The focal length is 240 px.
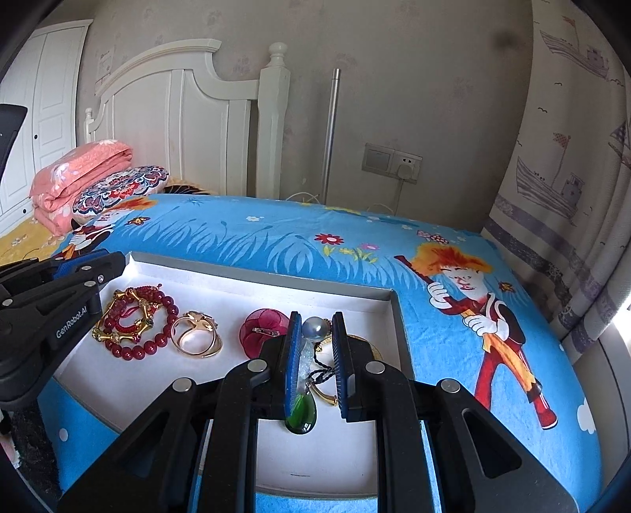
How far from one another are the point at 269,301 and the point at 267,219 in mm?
190

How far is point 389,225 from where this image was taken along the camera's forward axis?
41.1cm

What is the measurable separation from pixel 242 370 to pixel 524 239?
53.4 centimetres

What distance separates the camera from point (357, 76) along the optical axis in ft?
1.820

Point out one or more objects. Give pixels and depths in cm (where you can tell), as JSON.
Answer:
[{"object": "blue cartoon bedsheet", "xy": [276, 237], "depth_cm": 33.5}, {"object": "curtain", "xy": [560, 221]}, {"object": "shallow white cardboard tray", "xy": [251, 276], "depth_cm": 21.9}, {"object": "green teardrop pendant", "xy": [302, 418], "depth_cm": 13.2}]

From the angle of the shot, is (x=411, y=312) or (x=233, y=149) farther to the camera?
(x=233, y=149)

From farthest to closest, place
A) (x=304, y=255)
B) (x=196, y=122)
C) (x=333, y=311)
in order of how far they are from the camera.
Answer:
(x=196, y=122), (x=304, y=255), (x=333, y=311)

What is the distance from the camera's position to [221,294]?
0.219m

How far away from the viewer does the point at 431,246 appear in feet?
1.207

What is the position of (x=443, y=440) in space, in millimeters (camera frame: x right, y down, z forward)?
(35, 50, 47)

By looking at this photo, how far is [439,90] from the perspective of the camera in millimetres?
504

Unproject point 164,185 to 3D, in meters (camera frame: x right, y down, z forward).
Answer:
(-0.510, -0.251, 0.671)

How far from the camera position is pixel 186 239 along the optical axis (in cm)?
30.8

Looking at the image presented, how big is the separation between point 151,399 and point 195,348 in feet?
0.193

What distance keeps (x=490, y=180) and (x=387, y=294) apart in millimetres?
660

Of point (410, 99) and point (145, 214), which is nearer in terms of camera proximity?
point (145, 214)

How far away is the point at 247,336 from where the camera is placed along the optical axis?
169 millimetres

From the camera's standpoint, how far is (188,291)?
215 mm
